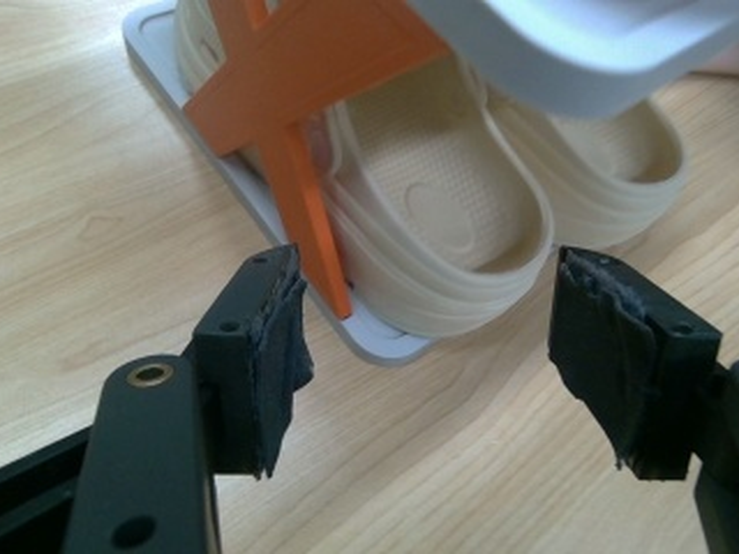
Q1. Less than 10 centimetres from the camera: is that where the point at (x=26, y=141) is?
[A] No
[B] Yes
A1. A

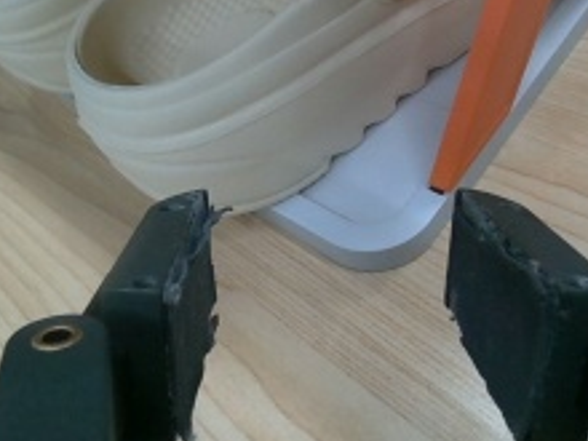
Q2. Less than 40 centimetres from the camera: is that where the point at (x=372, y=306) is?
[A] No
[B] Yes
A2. B

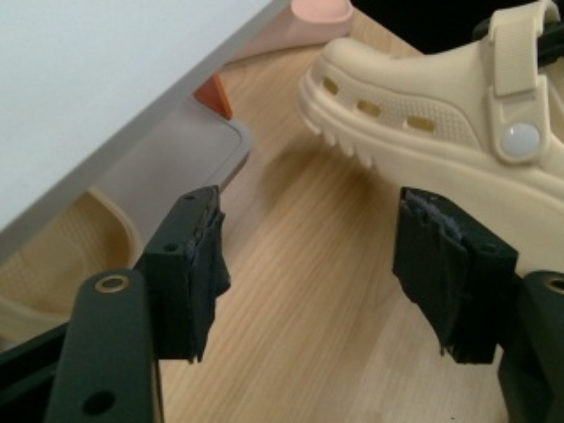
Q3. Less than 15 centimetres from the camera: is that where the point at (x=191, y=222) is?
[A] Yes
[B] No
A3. A

